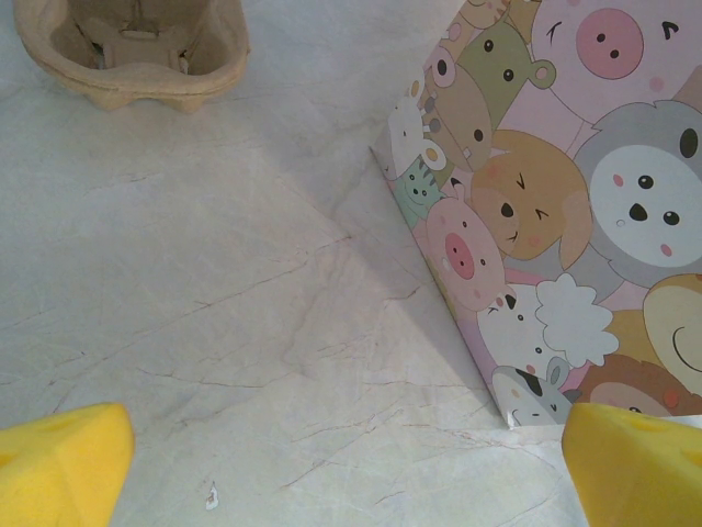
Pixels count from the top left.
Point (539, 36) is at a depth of seventeen centimetres.
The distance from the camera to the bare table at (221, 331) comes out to twenty-two centimetres.
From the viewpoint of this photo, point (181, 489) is nineteen centimetres away.
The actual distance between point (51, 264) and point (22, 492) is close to seventeen centimetres.
